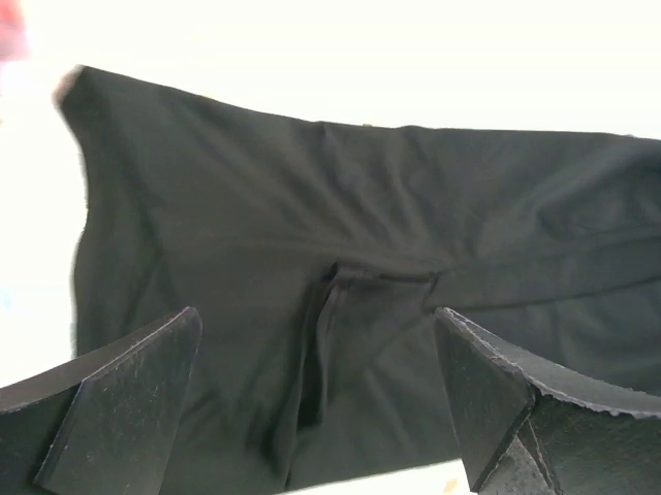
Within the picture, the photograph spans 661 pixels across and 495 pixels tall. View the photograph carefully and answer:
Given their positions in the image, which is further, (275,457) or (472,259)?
(472,259)

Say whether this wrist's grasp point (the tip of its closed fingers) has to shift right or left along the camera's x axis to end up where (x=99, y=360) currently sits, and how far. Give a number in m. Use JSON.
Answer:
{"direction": "left", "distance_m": 0.048}

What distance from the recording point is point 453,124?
26.7 centimetres

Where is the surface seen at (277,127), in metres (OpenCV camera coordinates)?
(-0.035, -0.073, 0.237)

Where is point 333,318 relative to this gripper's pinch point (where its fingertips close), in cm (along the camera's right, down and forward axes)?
(0.6, 1.7, 9.7)

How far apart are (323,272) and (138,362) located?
0.489 ft

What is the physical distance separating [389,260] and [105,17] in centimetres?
20.9

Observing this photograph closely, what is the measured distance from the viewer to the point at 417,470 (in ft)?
0.85

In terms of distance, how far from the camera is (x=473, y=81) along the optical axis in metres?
0.27

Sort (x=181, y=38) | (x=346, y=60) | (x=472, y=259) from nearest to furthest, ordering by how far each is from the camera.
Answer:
(x=181, y=38)
(x=346, y=60)
(x=472, y=259)

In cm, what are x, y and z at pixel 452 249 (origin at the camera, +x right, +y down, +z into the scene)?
(7.7, -0.1, 26.7)

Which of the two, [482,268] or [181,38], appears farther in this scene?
[482,268]

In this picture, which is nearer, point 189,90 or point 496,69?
point 189,90

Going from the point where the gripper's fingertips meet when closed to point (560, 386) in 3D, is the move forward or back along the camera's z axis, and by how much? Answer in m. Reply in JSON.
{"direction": "back", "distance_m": 0.071}

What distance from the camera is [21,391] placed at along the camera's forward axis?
76 mm

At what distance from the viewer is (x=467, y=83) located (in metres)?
0.27

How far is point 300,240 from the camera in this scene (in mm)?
240

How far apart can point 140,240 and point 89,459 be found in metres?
0.15

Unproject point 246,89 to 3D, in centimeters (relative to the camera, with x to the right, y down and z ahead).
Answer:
(-5.3, -9.4, 23.2)

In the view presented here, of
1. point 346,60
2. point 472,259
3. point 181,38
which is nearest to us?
point 181,38

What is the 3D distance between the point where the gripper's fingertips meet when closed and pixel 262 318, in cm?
9.4

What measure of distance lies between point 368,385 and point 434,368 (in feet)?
0.15

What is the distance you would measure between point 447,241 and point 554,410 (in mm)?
202

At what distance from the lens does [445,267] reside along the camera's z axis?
0.27 metres

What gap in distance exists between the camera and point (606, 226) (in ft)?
0.98

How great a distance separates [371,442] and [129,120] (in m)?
0.24

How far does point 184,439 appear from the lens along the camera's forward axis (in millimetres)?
223
